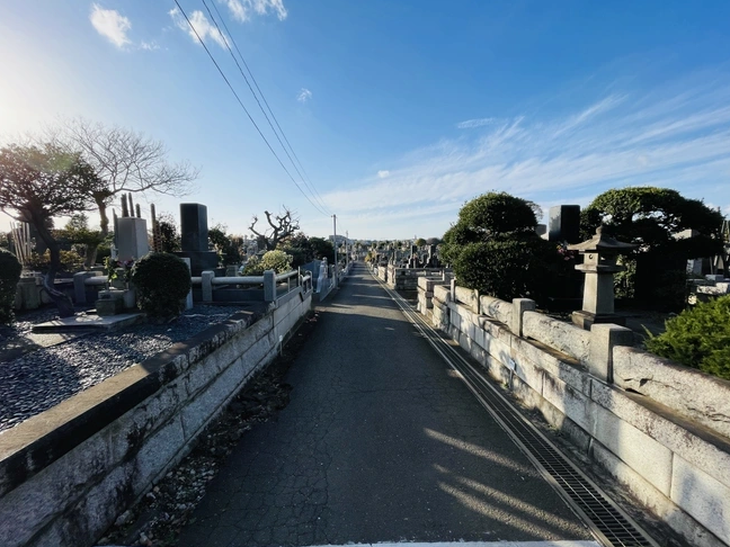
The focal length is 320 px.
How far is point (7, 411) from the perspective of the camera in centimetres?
278

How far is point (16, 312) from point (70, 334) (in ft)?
12.6

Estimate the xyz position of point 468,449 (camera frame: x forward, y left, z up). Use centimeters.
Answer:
(394, -126, -215)

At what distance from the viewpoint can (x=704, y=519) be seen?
2.37m

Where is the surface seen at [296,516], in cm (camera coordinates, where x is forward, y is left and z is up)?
(294, 62, -221)

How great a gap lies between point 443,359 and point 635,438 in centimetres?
458

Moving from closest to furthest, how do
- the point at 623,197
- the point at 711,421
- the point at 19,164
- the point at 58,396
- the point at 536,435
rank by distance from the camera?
the point at 711,421 < the point at 58,396 < the point at 536,435 < the point at 19,164 < the point at 623,197

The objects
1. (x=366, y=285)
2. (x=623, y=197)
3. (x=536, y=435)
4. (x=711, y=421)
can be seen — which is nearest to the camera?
(x=711, y=421)

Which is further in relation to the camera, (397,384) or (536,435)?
(397,384)

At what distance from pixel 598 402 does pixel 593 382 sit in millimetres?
214

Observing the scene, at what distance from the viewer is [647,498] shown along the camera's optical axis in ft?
9.55

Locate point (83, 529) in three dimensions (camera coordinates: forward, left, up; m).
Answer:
(2.36, 2.05, -1.87)

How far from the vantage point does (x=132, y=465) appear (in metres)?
2.86

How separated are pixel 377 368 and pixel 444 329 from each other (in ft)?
13.2

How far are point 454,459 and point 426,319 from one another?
29.4 feet

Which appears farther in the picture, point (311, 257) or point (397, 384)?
point (311, 257)

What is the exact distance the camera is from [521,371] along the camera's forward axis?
533 cm

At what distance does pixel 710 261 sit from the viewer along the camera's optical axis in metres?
12.9

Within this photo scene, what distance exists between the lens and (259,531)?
2.77m

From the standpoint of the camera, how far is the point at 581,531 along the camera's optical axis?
8.93 feet

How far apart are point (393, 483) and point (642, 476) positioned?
7.55 ft

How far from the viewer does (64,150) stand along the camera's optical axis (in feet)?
22.5

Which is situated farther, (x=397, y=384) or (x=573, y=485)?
(x=397, y=384)
